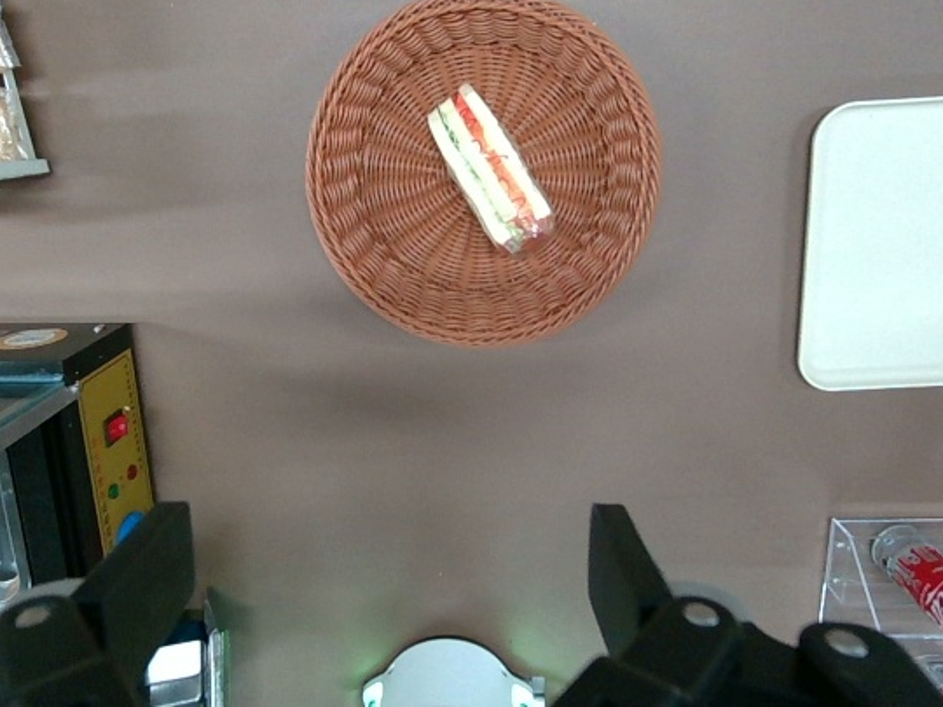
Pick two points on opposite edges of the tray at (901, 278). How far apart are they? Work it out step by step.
Real size ≈ 26.5 cm
Opposite edges: (899, 100), (899, 386)
Size in the image = 386 − 100 = 286 px
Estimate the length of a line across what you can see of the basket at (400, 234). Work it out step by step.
Real size ≈ 28.8 cm
Opposite edges: (308, 166), (659, 166)
Size in the image = 659 − 308 = 351 px
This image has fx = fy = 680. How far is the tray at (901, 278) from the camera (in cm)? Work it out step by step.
Depth = focal length × real size ÷ size in the image = 680 × 26.5 ÷ 286 = 63.0 cm
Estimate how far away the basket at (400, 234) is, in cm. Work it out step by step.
Depth = focal length × real size ÷ size in the image = 680 × 28.8 ÷ 351 = 55.8 cm
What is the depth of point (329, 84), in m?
0.546
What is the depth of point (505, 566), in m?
0.712
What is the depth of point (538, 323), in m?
0.594
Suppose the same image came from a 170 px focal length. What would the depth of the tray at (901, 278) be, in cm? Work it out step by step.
Depth = focal length × real size ÷ size in the image = 170 × 26.5 ÷ 286 = 15.8 cm
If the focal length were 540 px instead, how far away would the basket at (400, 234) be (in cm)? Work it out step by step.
Depth = focal length × real size ÷ size in the image = 540 × 28.8 ÷ 351 = 44.3 cm
